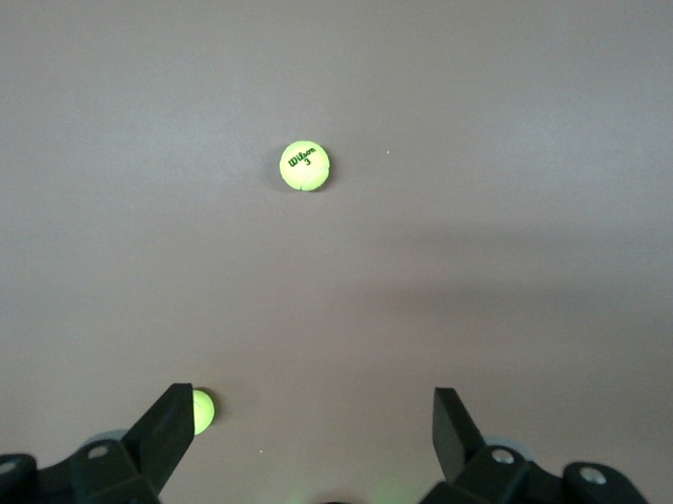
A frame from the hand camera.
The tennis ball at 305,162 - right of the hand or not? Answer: Nope.
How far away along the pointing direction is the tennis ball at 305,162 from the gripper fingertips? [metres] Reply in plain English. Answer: The approach depth from the fingertips to the tennis ball at 305,162 is about 0.392 metres.
